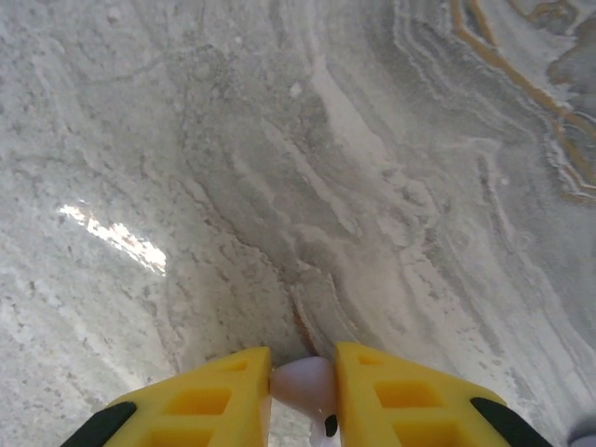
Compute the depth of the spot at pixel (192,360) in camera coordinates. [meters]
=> about 0.093 meters
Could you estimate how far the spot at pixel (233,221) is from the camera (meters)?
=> about 0.083 meters
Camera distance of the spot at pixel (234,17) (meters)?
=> about 0.071 meters
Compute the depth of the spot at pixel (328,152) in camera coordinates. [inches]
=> about 3.2 inches
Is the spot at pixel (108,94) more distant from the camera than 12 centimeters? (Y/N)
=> N
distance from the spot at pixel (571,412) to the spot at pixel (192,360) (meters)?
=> about 0.112 meters
